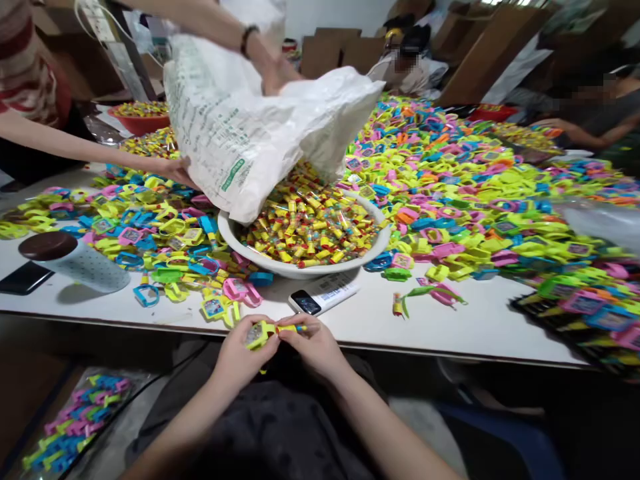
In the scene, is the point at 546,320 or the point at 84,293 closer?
the point at 84,293

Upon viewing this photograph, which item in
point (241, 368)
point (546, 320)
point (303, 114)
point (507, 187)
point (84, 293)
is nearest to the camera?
point (241, 368)

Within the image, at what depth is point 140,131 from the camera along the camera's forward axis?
0.874 m

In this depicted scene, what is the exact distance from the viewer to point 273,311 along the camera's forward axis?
1.287 ft

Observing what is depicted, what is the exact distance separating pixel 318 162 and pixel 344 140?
0.264 feet

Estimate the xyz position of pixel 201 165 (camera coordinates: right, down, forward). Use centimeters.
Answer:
(-21.1, -17.8, 33.3)

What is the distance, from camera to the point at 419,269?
1.827 ft

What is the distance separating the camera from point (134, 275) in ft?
1.258

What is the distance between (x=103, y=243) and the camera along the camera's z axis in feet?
1.300

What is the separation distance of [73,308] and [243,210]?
0.419 m

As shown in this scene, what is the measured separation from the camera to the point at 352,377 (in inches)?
11.09

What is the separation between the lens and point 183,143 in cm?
33.8

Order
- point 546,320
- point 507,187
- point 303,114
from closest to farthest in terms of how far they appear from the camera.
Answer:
point 303,114 → point 546,320 → point 507,187

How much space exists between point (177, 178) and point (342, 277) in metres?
0.454

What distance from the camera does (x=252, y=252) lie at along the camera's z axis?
35.5 cm

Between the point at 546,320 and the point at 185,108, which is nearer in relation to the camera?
the point at 185,108

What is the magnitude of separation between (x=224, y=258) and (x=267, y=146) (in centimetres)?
31.5

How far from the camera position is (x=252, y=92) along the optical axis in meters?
0.331

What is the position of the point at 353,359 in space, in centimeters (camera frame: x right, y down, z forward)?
(5.9, 31.3, 43.6)

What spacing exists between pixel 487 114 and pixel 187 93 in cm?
217.3

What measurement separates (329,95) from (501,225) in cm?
57.4

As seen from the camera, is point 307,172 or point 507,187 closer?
point 307,172

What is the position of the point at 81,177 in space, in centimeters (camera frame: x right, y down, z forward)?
(-87.9, -30.9, 60.0)
